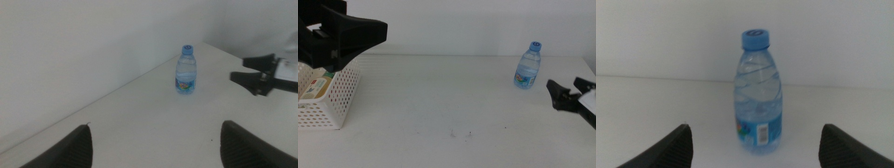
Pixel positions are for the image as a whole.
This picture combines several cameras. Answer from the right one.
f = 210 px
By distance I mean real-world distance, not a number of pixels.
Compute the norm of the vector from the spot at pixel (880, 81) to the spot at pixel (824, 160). ~375 mm
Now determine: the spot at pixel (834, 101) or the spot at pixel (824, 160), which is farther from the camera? The spot at pixel (834, 101)
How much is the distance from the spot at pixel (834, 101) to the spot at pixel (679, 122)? ~289 mm
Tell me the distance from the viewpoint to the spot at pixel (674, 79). ~525 mm
